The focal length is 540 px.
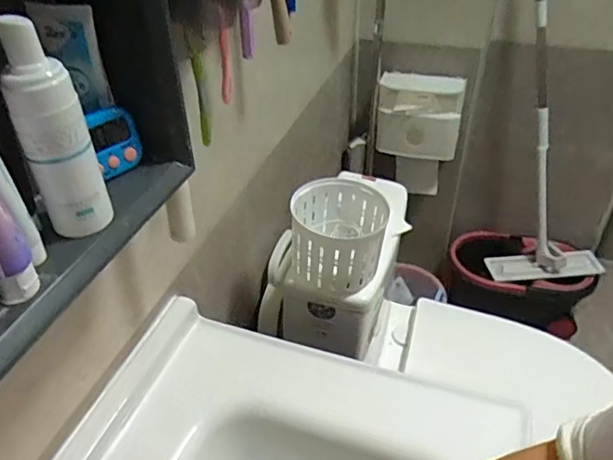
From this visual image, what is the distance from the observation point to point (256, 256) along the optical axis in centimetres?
107.1

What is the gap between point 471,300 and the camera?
5.681 feet

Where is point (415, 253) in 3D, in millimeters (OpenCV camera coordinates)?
(363, 78, 1820)

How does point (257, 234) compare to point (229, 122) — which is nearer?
point (229, 122)

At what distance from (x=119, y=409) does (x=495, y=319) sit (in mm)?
904

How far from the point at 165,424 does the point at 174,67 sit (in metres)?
0.49

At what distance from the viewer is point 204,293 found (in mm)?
917

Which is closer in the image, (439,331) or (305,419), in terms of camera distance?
(305,419)

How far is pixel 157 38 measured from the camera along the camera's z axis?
43.3cm

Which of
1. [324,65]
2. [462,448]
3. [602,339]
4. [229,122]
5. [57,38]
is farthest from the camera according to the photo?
[602,339]

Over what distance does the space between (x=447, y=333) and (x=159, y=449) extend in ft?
2.68

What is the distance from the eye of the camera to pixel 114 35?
433mm

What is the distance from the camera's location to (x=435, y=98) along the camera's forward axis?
59.85 inches

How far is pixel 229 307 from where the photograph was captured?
3.293 ft

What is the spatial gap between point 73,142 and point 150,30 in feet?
0.39

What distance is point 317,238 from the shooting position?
818 mm

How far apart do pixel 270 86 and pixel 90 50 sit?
81.5 centimetres

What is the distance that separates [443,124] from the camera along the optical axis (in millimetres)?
1541

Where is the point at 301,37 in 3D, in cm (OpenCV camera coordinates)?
(-1.1, -42.1, 118.1)

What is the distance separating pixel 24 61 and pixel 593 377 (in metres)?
1.28

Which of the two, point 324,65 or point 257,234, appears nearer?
point 257,234

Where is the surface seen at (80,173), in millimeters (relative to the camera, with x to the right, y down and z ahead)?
(-168, -42, 394)

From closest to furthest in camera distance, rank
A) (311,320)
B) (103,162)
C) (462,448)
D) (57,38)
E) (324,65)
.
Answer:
(57,38) < (103,162) < (462,448) < (311,320) < (324,65)
